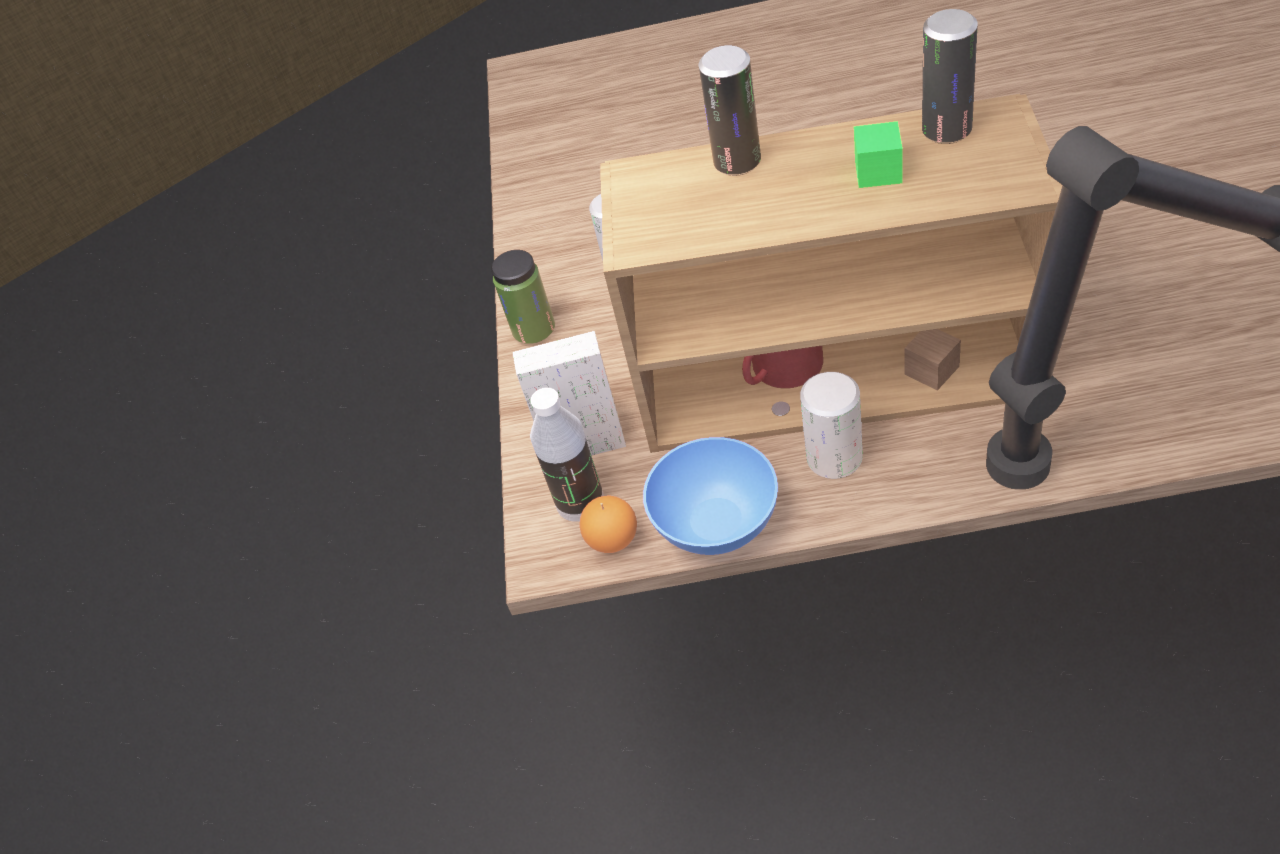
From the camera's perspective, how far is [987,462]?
4.508 ft

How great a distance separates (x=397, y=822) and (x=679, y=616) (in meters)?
0.623

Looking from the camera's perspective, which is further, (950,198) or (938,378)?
(938,378)

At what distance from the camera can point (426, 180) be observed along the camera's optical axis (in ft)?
10.768

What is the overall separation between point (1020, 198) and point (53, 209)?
113.45 inches

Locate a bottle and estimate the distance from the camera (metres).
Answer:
(563,455), 1.344 metres

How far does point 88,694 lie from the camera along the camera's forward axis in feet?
7.832

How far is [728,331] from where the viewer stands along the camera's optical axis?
1.378 m

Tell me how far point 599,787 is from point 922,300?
1.125 metres

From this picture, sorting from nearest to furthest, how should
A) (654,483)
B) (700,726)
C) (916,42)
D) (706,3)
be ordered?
(654,483), (916,42), (700,726), (706,3)

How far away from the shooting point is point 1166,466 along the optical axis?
1351 mm

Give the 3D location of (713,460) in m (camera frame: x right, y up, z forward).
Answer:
(0.087, -0.040, 1.423)

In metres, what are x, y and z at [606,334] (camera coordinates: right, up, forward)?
(-0.045, 0.125, 1.633)

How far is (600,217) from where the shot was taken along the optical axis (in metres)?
1.589

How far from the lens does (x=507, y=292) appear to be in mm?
1567

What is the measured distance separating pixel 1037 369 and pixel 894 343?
30.4 cm

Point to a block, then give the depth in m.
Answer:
[932, 357], 1.433 m

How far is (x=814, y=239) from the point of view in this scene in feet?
4.052

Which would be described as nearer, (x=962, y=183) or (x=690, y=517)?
(x=962, y=183)
